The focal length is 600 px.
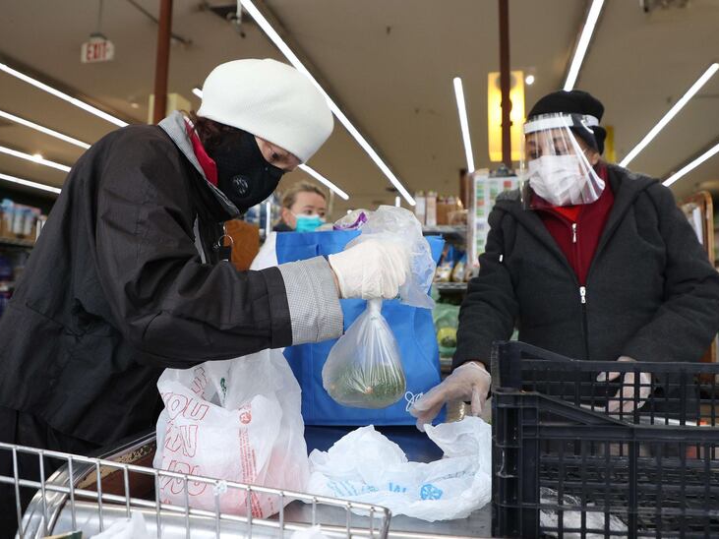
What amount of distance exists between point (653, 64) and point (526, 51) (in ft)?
5.95

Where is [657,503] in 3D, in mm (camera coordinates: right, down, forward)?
(336, 264, 677)

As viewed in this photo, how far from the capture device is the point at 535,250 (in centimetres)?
188

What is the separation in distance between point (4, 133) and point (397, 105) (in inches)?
286

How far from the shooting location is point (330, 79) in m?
8.55

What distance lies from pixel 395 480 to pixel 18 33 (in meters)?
8.04

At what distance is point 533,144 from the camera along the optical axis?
1.95m

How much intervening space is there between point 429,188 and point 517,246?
14.9 meters

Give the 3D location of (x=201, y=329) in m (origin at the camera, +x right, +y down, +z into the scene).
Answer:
(-0.23, 0.09, 0.88)

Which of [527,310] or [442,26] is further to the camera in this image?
[442,26]

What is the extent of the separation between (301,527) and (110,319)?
572 millimetres

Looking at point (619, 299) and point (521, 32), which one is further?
point (521, 32)

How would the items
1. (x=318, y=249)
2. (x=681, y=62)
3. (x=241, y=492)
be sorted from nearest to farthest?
(x=241, y=492) → (x=318, y=249) → (x=681, y=62)

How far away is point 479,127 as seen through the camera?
36.1 feet

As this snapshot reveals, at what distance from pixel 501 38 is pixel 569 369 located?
5.59m

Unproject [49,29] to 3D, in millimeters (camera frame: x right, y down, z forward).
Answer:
(-3619, -2809, 7038)

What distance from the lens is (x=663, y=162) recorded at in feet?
43.9

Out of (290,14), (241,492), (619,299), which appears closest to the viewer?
(241,492)

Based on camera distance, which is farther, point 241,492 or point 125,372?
point 125,372

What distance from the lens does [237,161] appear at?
4.17 ft

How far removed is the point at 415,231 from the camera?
1333 millimetres

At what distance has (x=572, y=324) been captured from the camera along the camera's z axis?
1812 millimetres

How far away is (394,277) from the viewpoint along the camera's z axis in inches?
43.1
